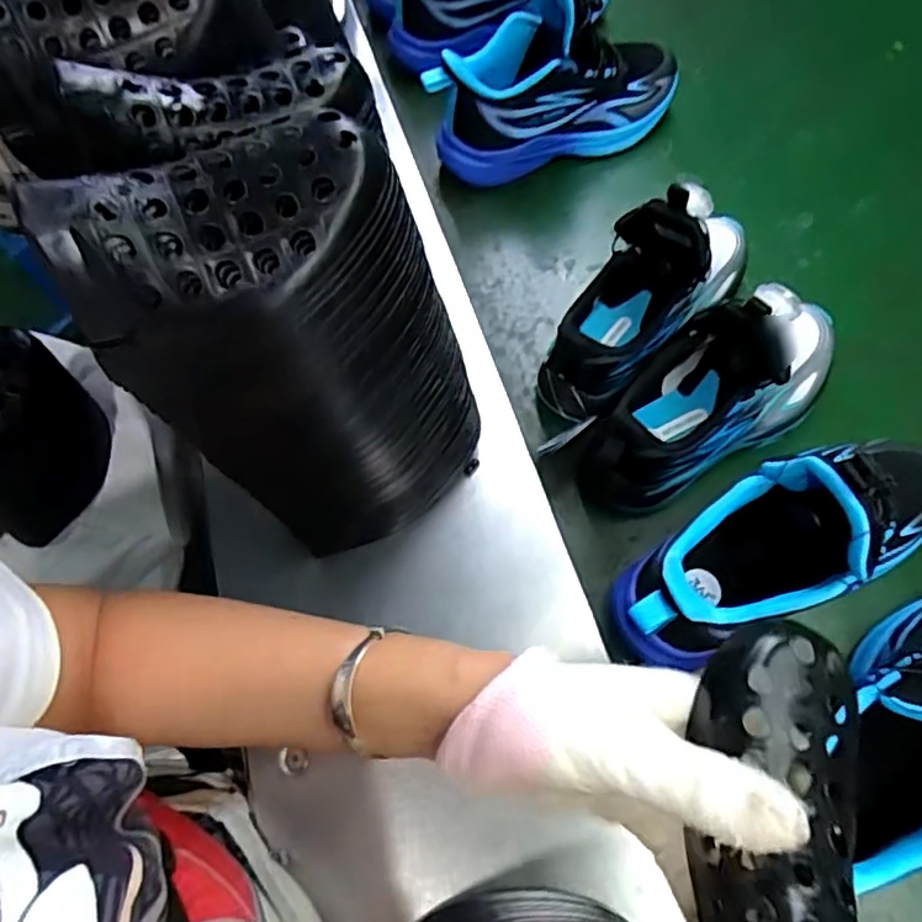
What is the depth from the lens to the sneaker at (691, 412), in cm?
47.7
